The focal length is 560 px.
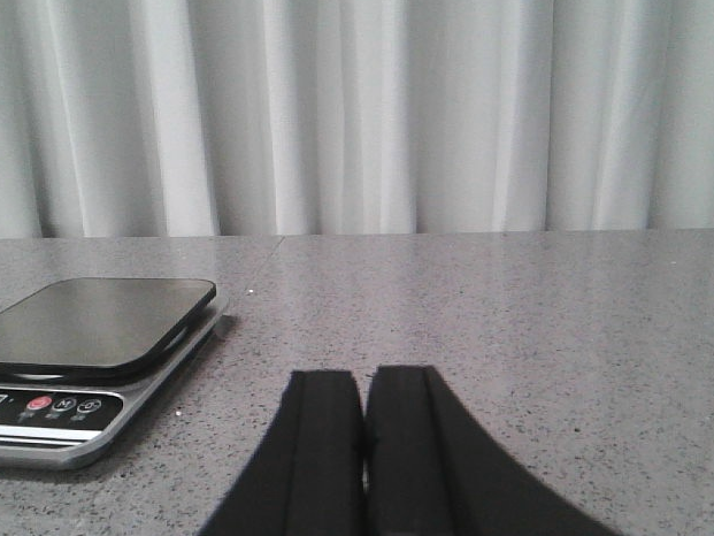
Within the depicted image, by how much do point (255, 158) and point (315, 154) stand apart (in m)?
0.08

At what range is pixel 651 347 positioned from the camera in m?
0.42

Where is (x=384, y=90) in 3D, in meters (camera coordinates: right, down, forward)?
(0.033, -0.212, 0.673)

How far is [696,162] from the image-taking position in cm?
69.1

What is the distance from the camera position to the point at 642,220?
709mm

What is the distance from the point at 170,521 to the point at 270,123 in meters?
0.52

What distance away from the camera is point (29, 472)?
304 mm

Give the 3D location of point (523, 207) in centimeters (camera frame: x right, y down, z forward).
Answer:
(21.0, -7.6, 71.5)

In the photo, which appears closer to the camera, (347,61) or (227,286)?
(227,286)

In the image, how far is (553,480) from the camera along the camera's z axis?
291mm

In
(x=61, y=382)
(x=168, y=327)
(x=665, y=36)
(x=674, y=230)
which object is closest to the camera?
(x=61, y=382)

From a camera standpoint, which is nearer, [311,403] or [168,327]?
[311,403]

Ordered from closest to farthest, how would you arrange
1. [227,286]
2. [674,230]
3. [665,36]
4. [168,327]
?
[168,327] < [227,286] < [665,36] < [674,230]

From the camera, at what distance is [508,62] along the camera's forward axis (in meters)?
0.65

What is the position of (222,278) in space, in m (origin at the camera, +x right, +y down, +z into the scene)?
(-0.138, 0.011, 0.579)

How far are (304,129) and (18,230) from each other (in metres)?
0.41

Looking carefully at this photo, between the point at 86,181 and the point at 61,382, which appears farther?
the point at 86,181

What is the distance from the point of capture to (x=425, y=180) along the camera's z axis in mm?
726

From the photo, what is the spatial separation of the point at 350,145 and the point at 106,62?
31.8cm

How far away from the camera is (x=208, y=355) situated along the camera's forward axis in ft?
1.38

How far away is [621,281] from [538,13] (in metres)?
0.31

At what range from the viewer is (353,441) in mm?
83

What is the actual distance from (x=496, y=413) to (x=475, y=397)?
0.78 inches
